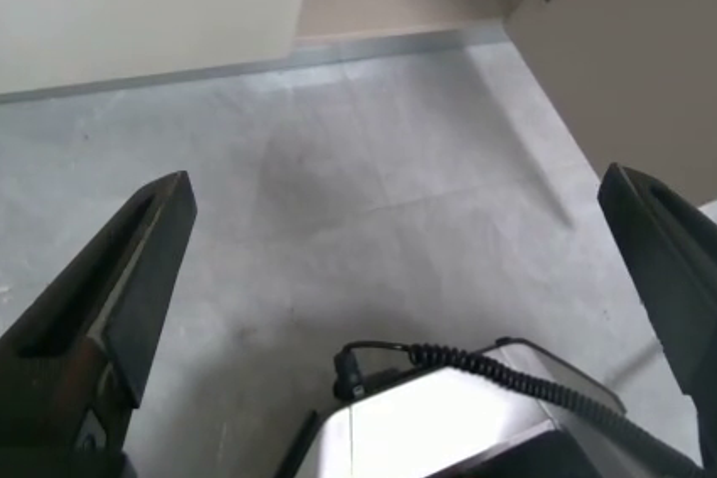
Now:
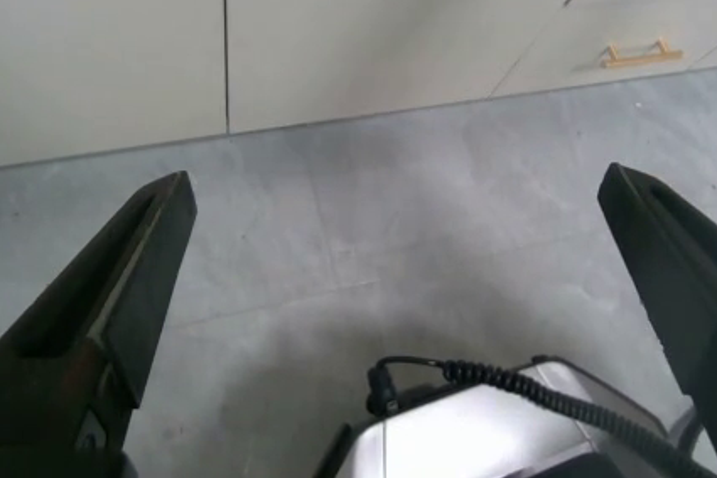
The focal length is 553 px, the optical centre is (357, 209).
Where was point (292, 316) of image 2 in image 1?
[347, 232]
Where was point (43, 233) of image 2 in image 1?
[113, 155]
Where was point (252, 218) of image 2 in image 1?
[304, 143]
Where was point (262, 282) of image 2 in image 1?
[317, 201]
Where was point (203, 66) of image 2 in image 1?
out of view
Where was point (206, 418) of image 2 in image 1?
[276, 322]
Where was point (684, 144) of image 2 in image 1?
hidden
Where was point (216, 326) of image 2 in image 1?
[279, 240]
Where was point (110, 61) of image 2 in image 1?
out of view
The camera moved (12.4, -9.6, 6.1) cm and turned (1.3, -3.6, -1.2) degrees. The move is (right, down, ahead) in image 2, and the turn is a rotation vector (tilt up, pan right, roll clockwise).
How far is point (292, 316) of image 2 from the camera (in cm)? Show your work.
In image 1: (347, 232)
Lens distortion: small
Without the rotation = (347, 232) rotated by (-1.3, 3.6, 1.2) degrees = (381, 245)
Shift in x = 381 - 292 = 89 px
Pixels from centre = 381 - 357 = 24 px
Depth = (focal length * move right - pixels from centre * move ahead) / shift = (553 * 12.4 - 24 * 6.1) / 89 = (6857.2 - 146.4) / 89 = 6710.8 / 89 = 75.4 cm
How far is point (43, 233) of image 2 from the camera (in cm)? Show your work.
In image 1: (113, 155)
Lens distortion: small
Without the rotation = (113, 155) rotated by (-1.3, 3.6, 1.2) degrees = (155, 164)
Shift in x = 155 - 43 = 112 px
Pixels from centre = 155 - 357 = -202 px
Depth = (focal length * move right - pixels from centre * move ahead) / shift = (553 * 12.4 - (-202) * 6.1) / 112 = (6857.2 - (-1232.2)) / 112 = 8089.4 / 112 = 72.2 cm
